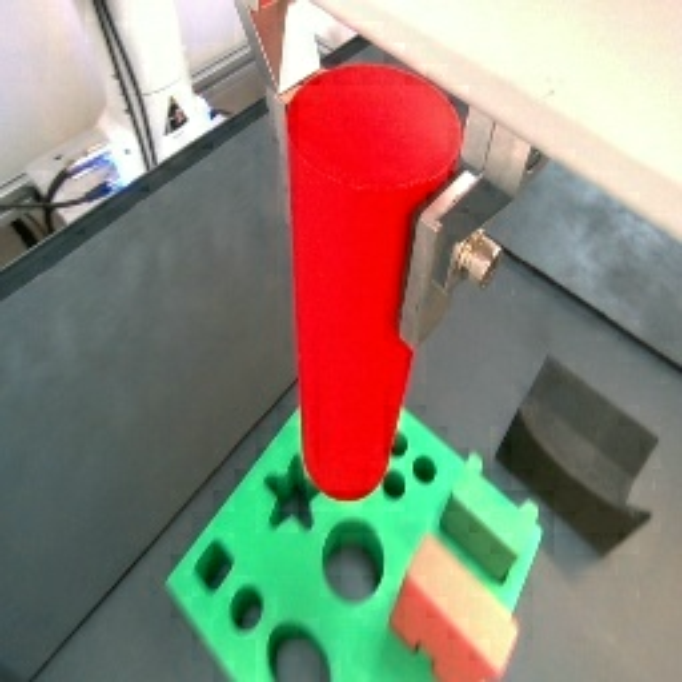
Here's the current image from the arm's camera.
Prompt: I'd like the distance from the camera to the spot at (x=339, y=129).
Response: I'd estimate 0.124 m.

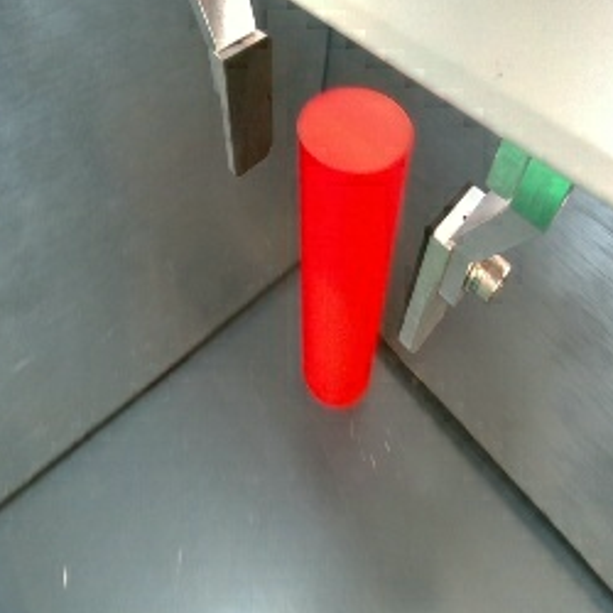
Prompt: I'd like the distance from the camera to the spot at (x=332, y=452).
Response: I'd estimate 0.258 m.

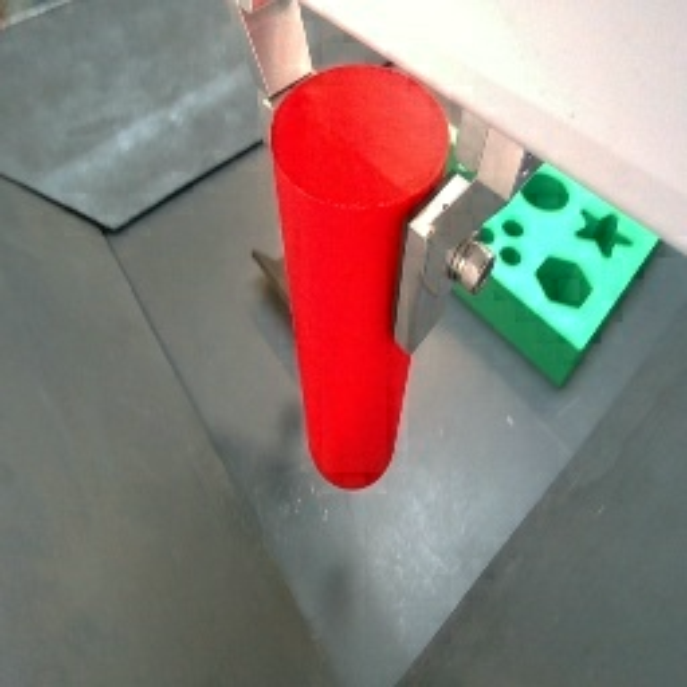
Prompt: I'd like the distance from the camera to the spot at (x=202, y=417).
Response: I'd estimate 0.415 m.

